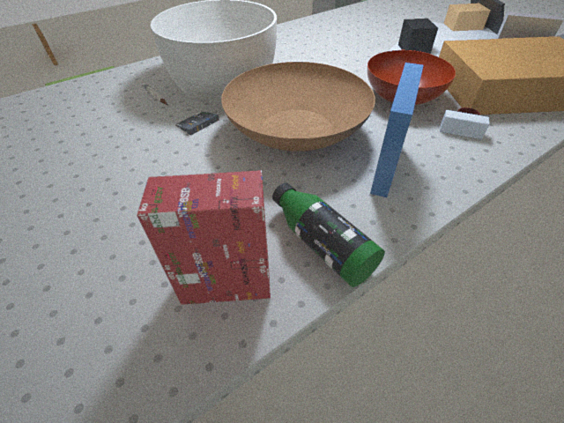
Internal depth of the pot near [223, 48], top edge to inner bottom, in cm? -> ~11.8 centimetres
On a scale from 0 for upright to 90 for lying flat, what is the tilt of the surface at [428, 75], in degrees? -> ~39 degrees
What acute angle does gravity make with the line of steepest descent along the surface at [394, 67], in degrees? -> ~36 degrees
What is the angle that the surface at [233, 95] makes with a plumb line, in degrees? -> ~32 degrees
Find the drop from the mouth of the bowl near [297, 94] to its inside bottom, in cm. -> ~6.3 centimetres
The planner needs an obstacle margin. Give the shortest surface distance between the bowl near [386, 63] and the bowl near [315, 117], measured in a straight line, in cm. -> ~3.9 centimetres
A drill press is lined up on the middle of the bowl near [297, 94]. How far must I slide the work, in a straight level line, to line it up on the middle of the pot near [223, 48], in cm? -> ~23.8 centimetres
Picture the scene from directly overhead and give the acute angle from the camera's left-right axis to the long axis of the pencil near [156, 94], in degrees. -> ~50 degrees
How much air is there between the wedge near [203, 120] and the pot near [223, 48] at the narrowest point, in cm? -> ~2.7 centimetres
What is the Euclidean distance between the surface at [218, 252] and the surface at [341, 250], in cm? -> ~13.0 centimetres
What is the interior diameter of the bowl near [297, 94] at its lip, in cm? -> ~23.7 centimetres
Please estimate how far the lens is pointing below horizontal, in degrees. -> ~47 degrees
